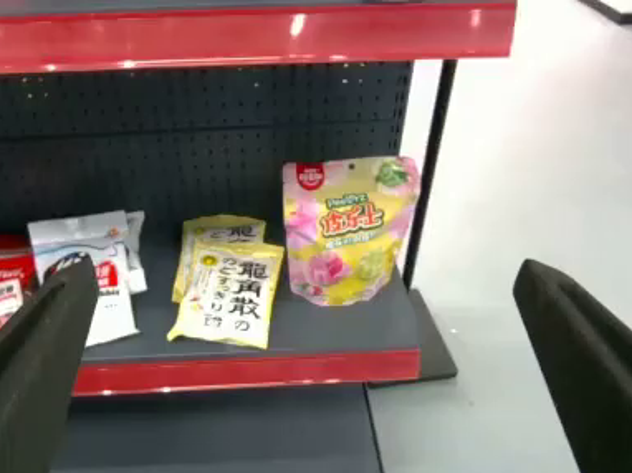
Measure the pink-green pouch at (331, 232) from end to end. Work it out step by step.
Actual size ≈ 16.6 cm
Opposite edges: (284, 236), (408, 228)
Size in pixels = √((408 - 284)² + (236 - 228)²) = 124 px
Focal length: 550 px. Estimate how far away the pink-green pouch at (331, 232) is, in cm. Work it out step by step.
Depth = focal length · actual size / size in pixels = 550 · 16.6 / 124 = 73.6 cm
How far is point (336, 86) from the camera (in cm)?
77.0
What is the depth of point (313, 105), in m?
0.79
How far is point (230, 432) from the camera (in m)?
1.08
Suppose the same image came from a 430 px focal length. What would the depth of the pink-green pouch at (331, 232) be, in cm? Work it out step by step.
Depth = focal length · actual size / size in pixels = 430 · 16.6 / 124 = 57.6 cm
